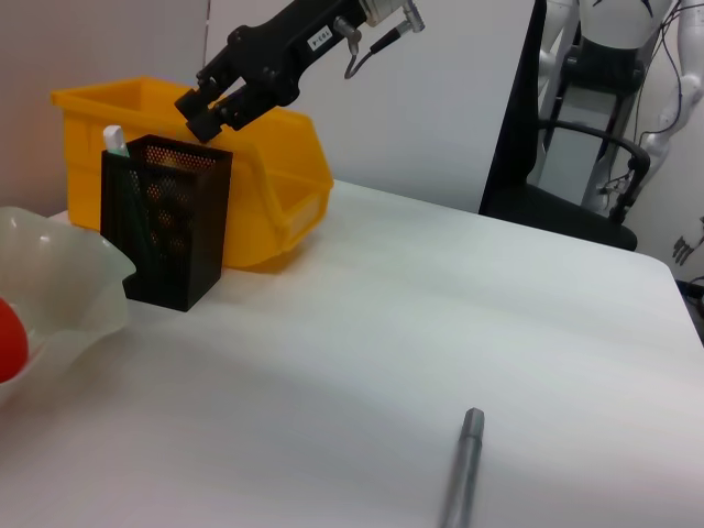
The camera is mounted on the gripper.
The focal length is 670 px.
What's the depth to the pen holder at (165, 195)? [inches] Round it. 18 in
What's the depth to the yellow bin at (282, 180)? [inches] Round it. 26 in
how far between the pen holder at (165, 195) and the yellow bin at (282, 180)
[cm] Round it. 20 cm
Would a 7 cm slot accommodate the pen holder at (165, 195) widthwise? No
